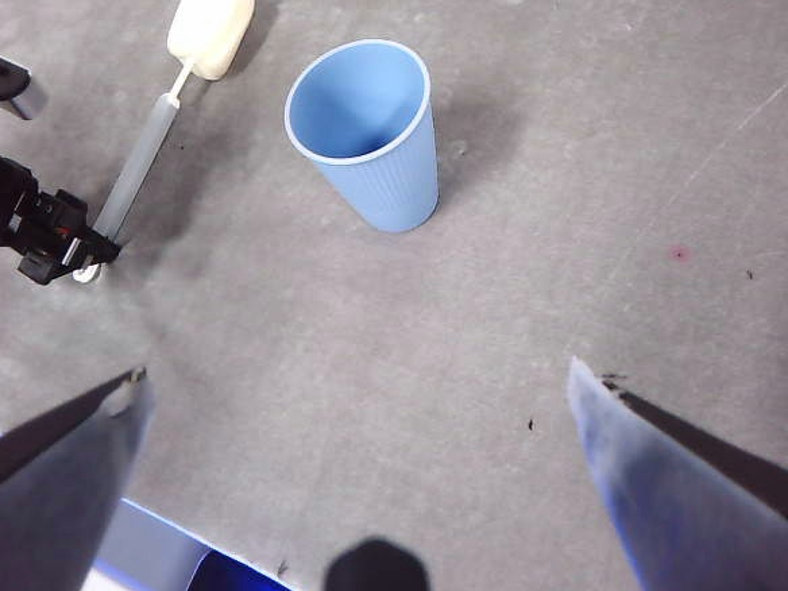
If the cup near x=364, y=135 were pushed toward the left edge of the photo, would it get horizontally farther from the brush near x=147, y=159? No.
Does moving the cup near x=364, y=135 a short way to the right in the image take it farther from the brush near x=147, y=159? Yes.
